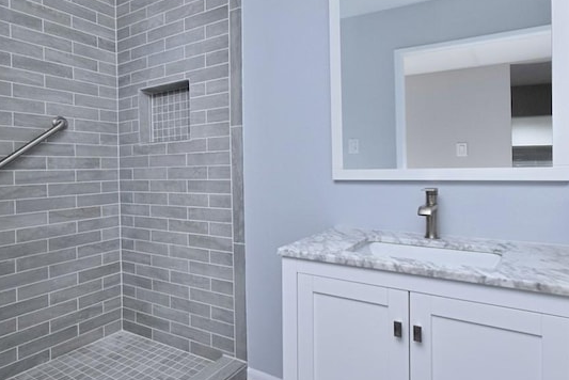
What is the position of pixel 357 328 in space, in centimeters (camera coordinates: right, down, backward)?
(23, 45, -123)

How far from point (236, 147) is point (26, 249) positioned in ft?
4.25

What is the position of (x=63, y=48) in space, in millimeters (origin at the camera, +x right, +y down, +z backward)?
(-1331, -851, -2093)

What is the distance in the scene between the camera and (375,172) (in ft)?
5.23

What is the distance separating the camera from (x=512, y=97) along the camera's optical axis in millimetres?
1347

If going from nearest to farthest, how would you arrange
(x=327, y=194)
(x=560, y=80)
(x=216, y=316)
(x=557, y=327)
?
(x=557, y=327) → (x=560, y=80) → (x=327, y=194) → (x=216, y=316)

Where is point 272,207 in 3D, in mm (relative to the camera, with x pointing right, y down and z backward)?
(-64, 89, -1874)

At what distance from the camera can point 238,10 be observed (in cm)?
190

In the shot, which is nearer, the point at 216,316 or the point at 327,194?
the point at 327,194

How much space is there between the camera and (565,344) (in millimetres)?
957

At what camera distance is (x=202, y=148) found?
80.6 inches

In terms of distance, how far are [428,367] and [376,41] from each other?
127 cm

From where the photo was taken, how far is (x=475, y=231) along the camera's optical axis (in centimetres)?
144

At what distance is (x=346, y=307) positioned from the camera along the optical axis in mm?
1248

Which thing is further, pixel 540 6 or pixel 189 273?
pixel 189 273

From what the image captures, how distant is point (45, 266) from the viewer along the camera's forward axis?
2035mm

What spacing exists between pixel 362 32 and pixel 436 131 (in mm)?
553

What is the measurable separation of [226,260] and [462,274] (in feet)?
4.15

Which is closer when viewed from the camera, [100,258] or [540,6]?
[540,6]

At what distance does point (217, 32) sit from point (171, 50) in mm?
354

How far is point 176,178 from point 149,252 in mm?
533

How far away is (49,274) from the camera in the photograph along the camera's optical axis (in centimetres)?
206

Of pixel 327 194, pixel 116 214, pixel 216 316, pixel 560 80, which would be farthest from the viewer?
pixel 116 214
